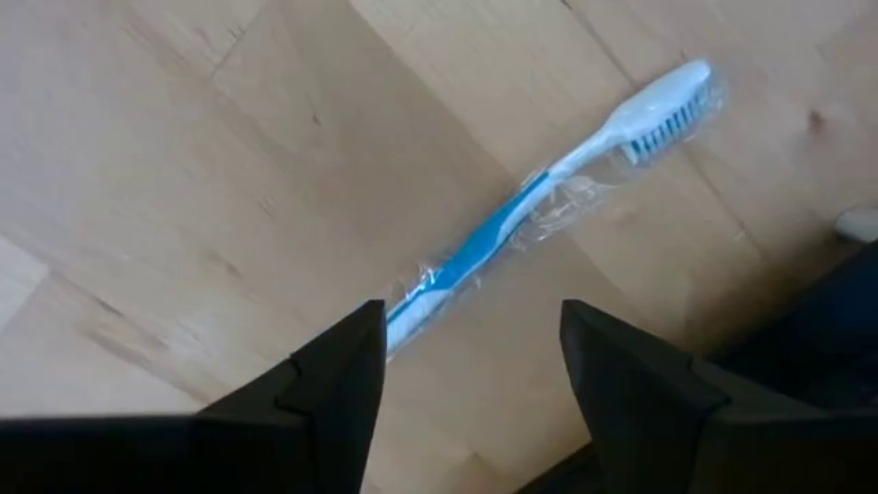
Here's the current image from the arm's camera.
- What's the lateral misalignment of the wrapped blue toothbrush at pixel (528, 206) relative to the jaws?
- Right: 19 mm
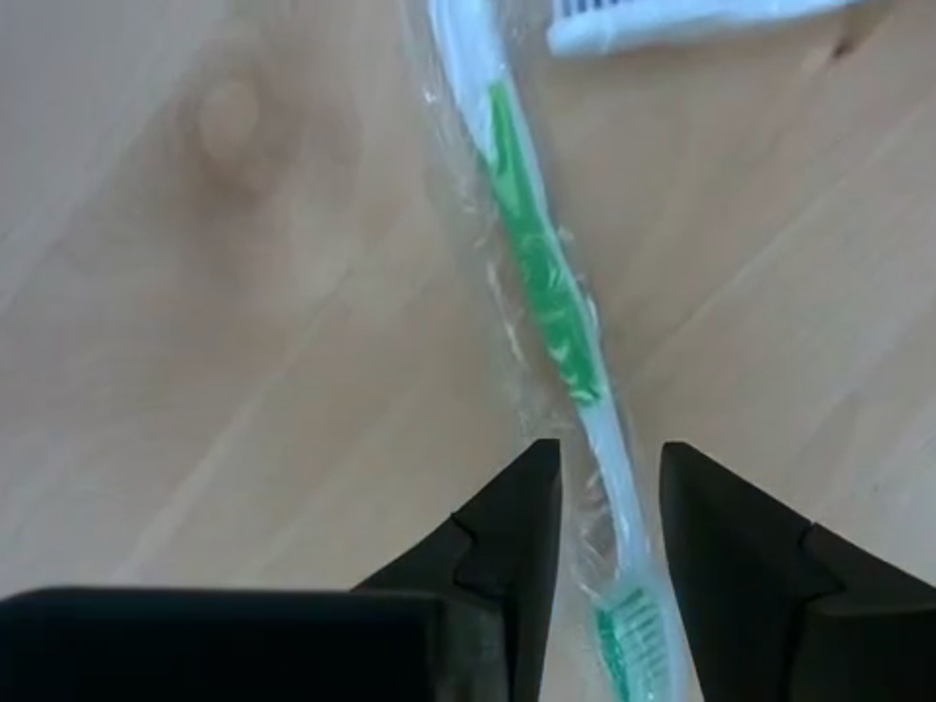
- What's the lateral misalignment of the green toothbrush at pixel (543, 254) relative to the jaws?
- Left: 12 mm
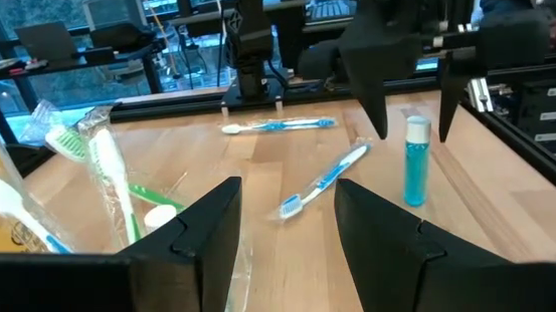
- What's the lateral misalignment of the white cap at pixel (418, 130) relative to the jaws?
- Right: 140 mm
